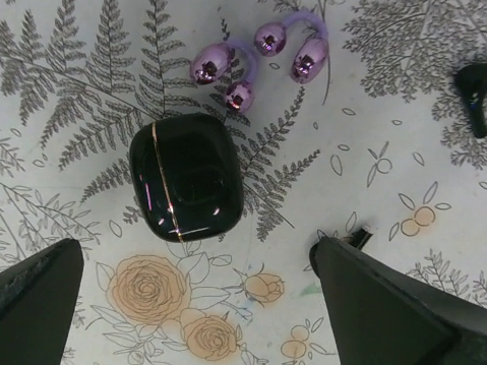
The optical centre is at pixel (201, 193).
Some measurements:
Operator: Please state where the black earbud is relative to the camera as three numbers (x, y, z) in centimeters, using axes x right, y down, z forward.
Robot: (10.9, -4.5, 17.1)
